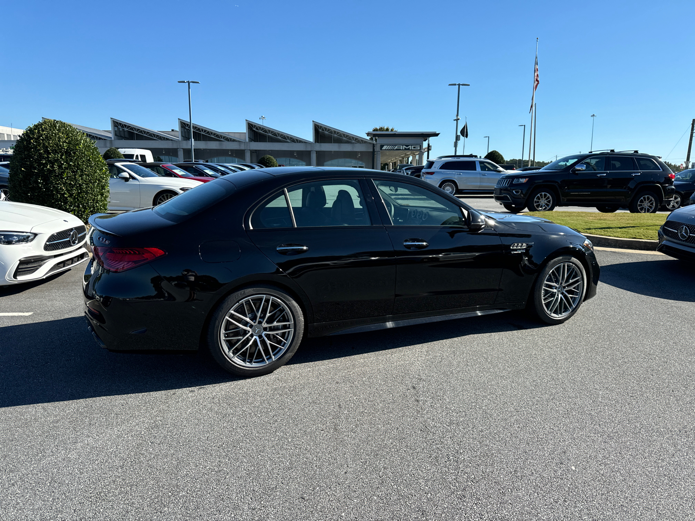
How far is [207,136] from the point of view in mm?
57281

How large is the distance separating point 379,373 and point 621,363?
2007 millimetres

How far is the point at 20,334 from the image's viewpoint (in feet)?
14.4

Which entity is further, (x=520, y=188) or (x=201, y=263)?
(x=520, y=188)

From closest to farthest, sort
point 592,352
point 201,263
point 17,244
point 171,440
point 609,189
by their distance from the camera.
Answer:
point 171,440 → point 201,263 → point 592,352 → point 17,244 → point 609,189

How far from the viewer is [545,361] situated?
156 inches

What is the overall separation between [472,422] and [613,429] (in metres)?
0.85

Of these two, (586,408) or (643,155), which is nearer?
(586,408)

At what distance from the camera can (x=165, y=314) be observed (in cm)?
338

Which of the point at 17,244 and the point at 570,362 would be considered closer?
the point at 570,362

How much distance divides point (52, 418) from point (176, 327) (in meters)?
0.91

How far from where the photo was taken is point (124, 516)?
220 cm

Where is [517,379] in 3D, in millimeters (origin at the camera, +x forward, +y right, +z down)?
(3633, 1278, 895)

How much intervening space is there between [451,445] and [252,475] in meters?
1.13

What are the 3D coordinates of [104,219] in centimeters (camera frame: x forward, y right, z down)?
(393, -198, -33)

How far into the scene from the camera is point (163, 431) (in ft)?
9.53

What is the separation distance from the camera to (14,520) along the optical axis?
2.16m

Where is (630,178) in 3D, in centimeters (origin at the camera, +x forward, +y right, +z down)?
(1395, 820, -237)

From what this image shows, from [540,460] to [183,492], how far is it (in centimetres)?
189

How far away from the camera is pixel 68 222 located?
20.8 ft

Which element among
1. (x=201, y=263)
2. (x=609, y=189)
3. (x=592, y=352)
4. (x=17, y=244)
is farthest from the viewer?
(x=609, y=189)

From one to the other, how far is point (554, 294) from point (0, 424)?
460 centimetres

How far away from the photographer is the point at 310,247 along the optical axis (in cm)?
368
